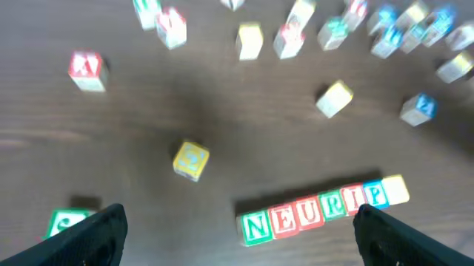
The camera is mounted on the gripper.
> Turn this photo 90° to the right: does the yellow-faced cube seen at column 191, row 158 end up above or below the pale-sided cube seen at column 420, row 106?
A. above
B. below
A.
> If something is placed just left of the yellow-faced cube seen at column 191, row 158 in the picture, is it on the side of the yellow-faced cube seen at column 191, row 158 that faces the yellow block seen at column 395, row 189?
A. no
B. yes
A.
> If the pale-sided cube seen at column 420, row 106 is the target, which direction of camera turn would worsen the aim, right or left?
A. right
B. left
B.
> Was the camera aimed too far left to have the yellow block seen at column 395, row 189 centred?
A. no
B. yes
B.
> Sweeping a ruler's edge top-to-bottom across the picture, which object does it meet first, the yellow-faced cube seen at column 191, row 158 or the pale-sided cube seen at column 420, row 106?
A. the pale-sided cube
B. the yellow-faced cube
A.
